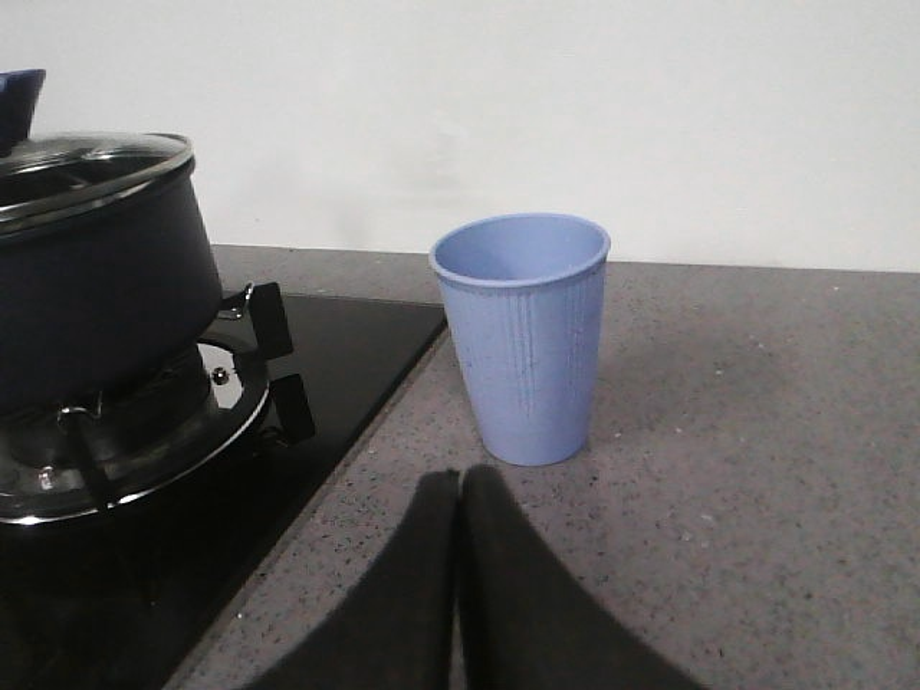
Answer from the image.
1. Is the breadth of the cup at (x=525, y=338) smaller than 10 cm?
yes
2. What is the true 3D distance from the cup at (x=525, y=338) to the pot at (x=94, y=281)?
A straight line from the cup at (x=525, y=338) to the pot at (x=94, y=281) would be 19.1 cm long.
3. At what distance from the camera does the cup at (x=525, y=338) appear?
The cup at (x=525, y=338) appears at a camera distance of 29.5 cm.
